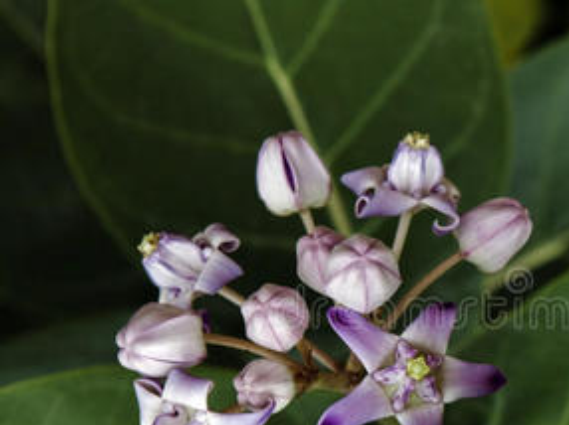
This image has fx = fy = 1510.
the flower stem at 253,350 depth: 12.8 in
